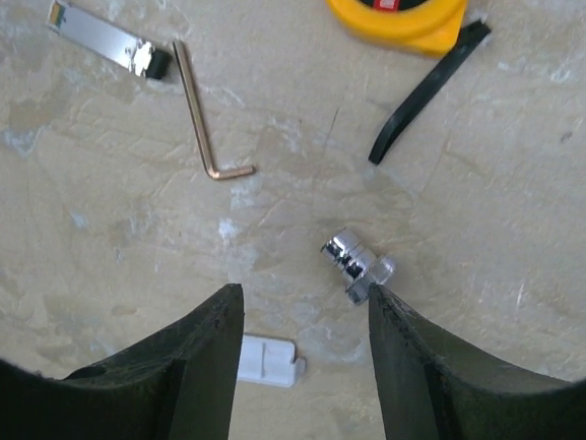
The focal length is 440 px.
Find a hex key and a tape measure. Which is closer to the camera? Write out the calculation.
Hex key: pixel (217, 175), depth: about 19.3 cm
Tape measure: pixel (399, 5), depth: about 15.0 cm
Comparison: 15.0 < 19.3
Closer: tape measure
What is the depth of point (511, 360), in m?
0.192
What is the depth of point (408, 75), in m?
0.174
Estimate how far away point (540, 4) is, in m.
0.161
